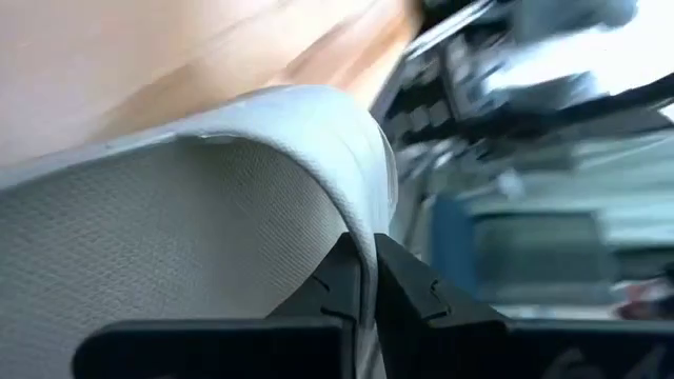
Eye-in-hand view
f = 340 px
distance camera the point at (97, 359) 3.5 centimetres.
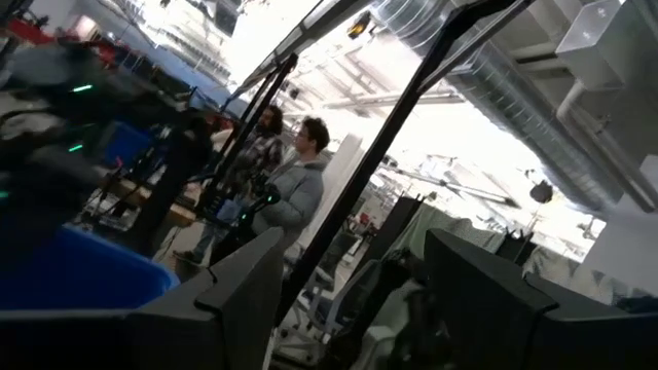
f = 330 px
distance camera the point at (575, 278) 195.3 centimetres.
